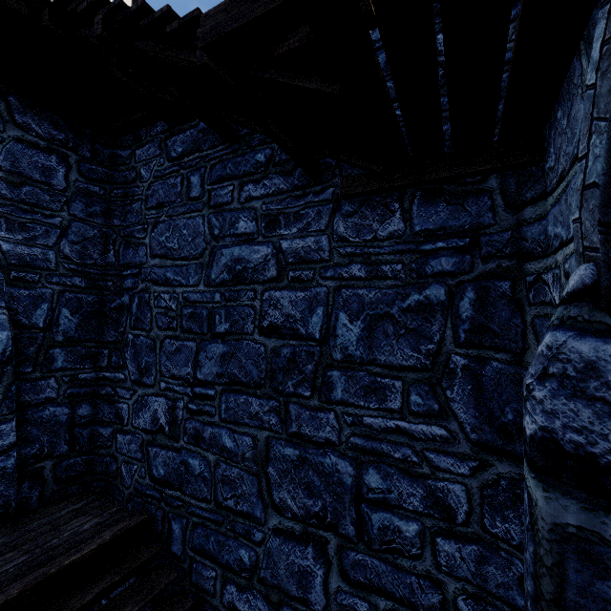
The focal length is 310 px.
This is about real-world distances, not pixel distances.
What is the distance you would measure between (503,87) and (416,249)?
4.93 ft

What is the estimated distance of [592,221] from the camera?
1116 millimetres

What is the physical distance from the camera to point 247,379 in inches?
148

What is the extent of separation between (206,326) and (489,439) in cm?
338

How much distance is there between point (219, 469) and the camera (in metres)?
3.87

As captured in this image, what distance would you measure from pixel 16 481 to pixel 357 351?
4.87 metres

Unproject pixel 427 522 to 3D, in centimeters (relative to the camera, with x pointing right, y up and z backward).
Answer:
(109, -194, -273)

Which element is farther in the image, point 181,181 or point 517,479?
point 181,181

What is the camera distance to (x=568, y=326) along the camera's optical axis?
45.6 inches

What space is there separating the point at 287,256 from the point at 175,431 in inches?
115

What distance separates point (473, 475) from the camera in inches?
102

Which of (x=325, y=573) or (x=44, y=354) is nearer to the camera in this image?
(x=325, y=573)

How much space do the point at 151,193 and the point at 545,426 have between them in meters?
5.52

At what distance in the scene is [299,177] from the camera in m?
3.61

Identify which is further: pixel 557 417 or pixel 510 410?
pixel 510 410

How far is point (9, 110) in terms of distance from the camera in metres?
4.17

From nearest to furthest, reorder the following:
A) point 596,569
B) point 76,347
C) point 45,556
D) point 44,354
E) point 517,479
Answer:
point 596,569 < point 517,479 < point 45,556 < point 44,354 < point 76,347

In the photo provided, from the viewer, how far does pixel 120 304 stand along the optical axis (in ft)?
16.6

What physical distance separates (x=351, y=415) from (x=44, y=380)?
14.9 feet

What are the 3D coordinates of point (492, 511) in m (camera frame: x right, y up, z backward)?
(1.52, -1.67, -2.48)

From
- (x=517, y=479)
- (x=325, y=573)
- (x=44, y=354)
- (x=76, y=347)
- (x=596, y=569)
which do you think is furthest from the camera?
(x=76, y=347)

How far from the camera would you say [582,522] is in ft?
3.50

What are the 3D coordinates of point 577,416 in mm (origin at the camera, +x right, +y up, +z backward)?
(973, -399, -1095)
